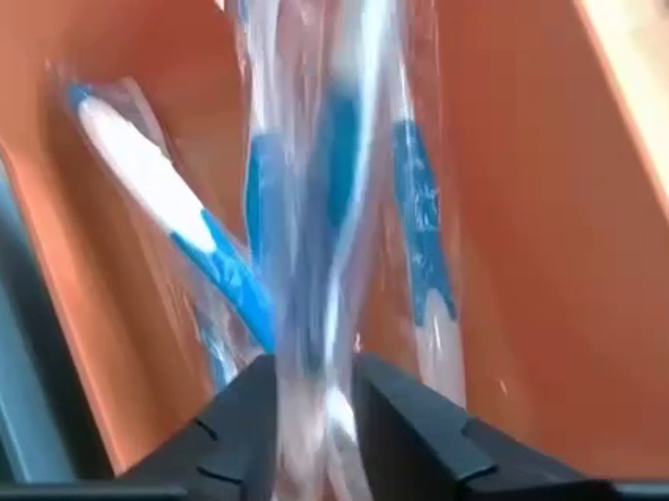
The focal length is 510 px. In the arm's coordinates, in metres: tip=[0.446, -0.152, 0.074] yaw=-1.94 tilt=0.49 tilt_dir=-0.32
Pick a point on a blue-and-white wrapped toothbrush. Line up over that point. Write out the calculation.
Blue-and-white wrapped toothbrush: at (303, 205)
Going straight down, the gripper lands at: (321, 368)
Offset right in the picture ≈ -0.004 m
Offset up in the picture ≈ 0.036 m
Picture right, in the arm's axes = (cos(yaw), sin(yaw)) = (cos(-1.94), sin(-1.94)) = (-0.361, -0.933)
Picture up, in the arm's axes = (-sin(yaw), cos(yaw)) = (0.933, -0.361)
Move = offset right · picture right + offset up · picture up = -0.004 · (-0.361, -0.933) + 0.036 · (0.933, -0.361) = (0.035, -0.009) m
Goal = tip + move = (0.446, -0.152) + (0.035, -0.009) = (0.481, -0.161) m
Distance to move = √(0.035² + (-0.009)²) = 0.036 m
Already lined up (within 0.02 m)? 0.036 ≥ 0.02, so no
